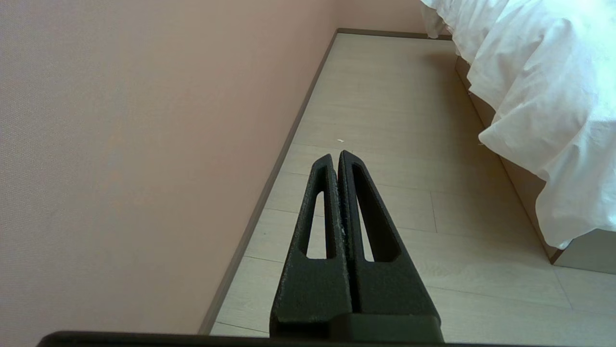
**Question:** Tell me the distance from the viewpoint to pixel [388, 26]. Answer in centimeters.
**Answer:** 264.2 centimeters

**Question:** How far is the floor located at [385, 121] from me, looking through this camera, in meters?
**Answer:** 1.533 meters

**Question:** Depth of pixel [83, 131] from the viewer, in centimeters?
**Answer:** 33.8 centimeters

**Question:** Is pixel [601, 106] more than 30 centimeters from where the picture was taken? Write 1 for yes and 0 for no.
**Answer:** 1

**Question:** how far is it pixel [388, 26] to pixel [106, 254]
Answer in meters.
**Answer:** 2.787 meters

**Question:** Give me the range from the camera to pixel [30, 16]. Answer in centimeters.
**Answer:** 27.0 centimeters

